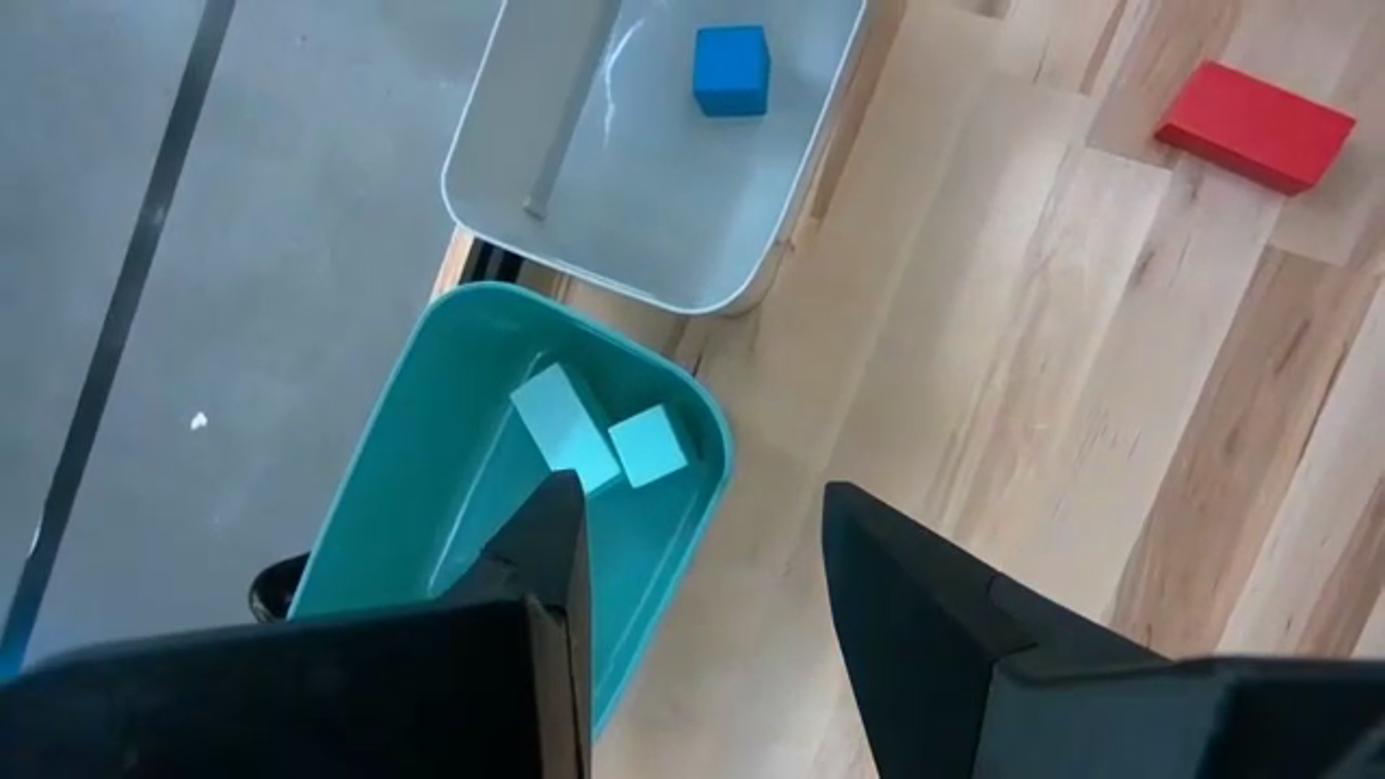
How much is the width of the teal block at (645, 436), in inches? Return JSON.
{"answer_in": 1.2}
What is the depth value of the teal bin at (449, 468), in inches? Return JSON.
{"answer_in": 13.8}
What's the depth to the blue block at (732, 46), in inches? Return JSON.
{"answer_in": 12.2}
